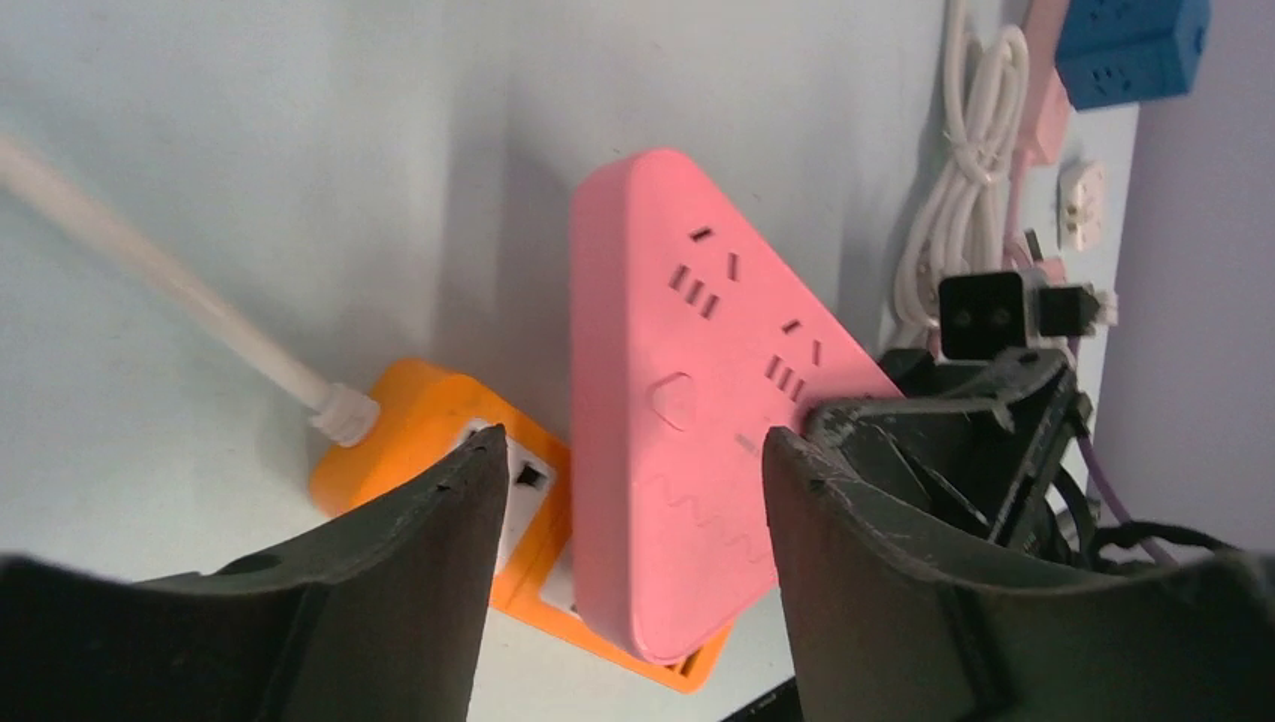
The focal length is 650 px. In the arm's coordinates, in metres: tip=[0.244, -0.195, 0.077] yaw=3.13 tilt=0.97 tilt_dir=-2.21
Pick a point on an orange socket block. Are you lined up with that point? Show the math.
Orange socket block: at (436, 405)
Spot straight below the gripper: (589, 430)
Error right in the picture ≈ -0.028 m
Error up in the picture ≈ 0.007 m
Picture right, in the arm's axes = (cos(yaw), sin(yaw)) = (cos(3.13), sin(3.13)) = (-1.000, 0.012)
Picture up, in the arm's axes = (-sin(yaw), cos(yaw)) = (-0.012, -1.000)
Move = error right × picture right + error up × picture up = -0.028 × (-1.000, 0.012) + 0.007 × (-0.012, -1.000) = (0.028, -0.007) m
Goal = tip + move = (0.244, -0.195) + (0.028, -0.007) = (0.272, -0.202) m
Distance to move = √(0.028² + (-0.007)²) = 0.029 m
Lined up (within 0.02 m)? 0.029 ≥ 0.02, so no
